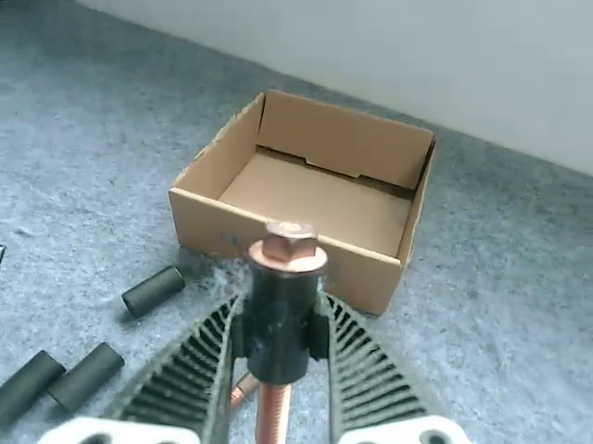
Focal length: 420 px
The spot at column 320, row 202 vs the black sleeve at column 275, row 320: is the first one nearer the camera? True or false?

false

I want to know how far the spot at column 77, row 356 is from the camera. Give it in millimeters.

237 mm or so.

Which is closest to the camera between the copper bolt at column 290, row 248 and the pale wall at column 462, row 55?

The copper bolt is closest.

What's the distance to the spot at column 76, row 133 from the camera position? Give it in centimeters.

Looks like 39 cm.

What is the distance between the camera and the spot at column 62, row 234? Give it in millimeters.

Maybe 299 mm.

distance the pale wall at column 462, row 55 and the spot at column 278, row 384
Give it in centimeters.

Around 39 cm, point to point.

